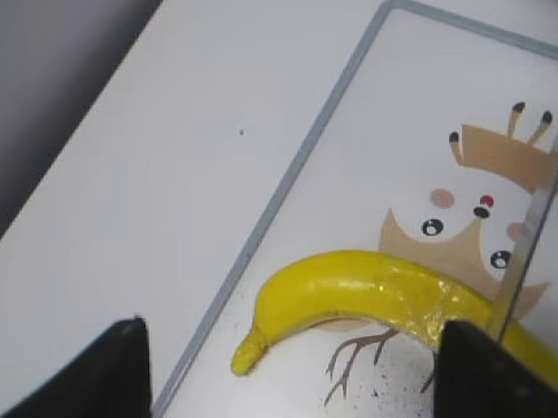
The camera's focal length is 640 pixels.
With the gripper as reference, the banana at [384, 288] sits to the right.
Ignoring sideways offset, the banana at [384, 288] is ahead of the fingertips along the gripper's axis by 17.6 centimetres.
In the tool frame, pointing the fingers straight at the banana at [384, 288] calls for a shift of 4.8 centimetres right and 7.9 centimetres down.
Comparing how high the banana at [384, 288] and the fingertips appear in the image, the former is higher.
